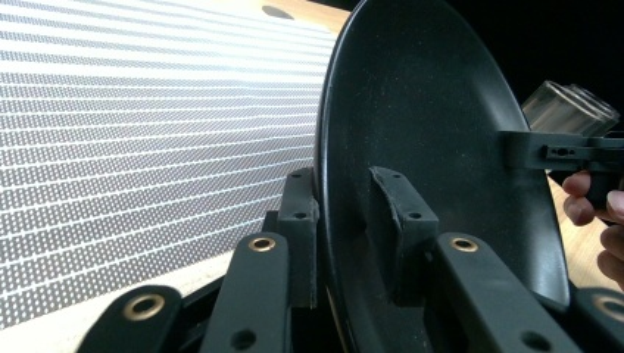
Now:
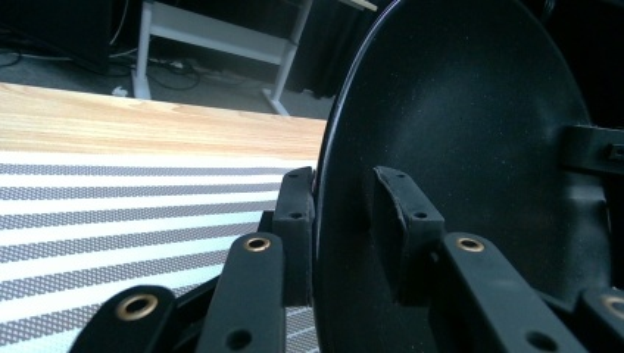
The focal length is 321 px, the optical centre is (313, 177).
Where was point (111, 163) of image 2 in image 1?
out of view
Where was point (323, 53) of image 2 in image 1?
out of view
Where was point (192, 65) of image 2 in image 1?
out of view
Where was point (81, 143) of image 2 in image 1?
out of view
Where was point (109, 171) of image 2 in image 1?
out of view
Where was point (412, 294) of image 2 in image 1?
on the gripper
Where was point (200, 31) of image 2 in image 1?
out of view
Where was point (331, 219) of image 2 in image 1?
on the gripper
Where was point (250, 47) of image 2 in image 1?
out of view
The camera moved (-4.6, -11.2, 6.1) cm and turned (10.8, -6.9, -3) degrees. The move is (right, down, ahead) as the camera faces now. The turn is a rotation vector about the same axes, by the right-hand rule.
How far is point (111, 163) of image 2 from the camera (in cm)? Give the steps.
In image 1: out of view, so can't triangulate
Depth by eye ≈ 24.2 cm
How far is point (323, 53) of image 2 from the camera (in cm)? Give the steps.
In image 1: out of view, so can't triangulate
Depth by eye ≈ 218.5 cm
